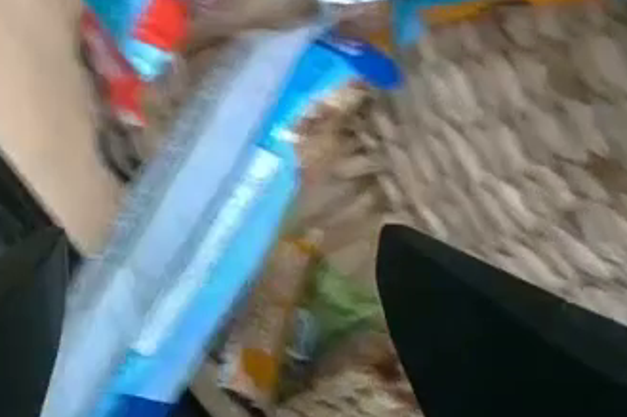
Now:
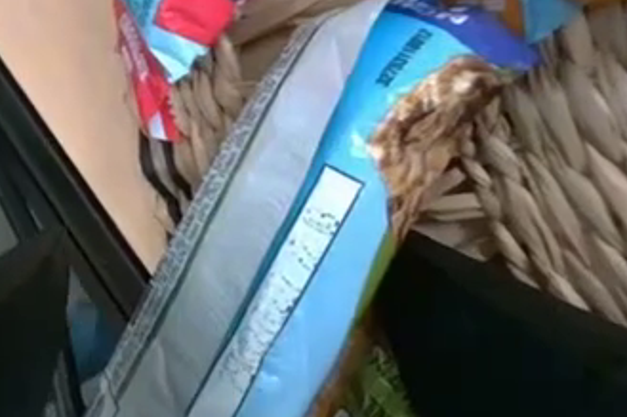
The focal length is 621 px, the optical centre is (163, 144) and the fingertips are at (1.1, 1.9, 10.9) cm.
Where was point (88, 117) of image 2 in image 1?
[23, 111]
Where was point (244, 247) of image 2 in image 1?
[195, 200]
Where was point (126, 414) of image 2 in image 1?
[101, 319]
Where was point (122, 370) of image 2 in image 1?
[96, 289]
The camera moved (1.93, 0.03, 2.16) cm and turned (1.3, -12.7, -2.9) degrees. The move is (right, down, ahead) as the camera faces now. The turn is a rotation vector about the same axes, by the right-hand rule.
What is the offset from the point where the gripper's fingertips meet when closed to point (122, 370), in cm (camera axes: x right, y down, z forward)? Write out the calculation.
Same point in image 1: (96, 289)
Lens distortion: small
Without the rotation = (96, 289) rotated by (-1.3, 12.7, 2.9) degrees = (226, 304)
Shift in x = 226 - 122 = 104 px
Pixels from centre = 226 - 163 = 63 px
Depth = (focal length × move right - pixels from centre × move ahead) / shift = (621 × 1.93 - 63 × 2.16) / 104 = (1198.53 - 136.08) / 104 = 1062.45 / 104 = 10.2 cm
Right of the camera = (x - centre x) × depth / focal length = (122 - 163) × 10.2 / 621 = -0.7 cm
Down from the camera = (y - centre y) × depth / focal length = (370 - 144) × 10.2 / 621 = 3.7 cm
From the fingertips = (right, down, depth) - fingertips = (-0.7, 3.7, 10.2) - (1.1, 1.9, 10.9) = (-1.8, 1.8, -0.7) cm
Between the fingers? maybe
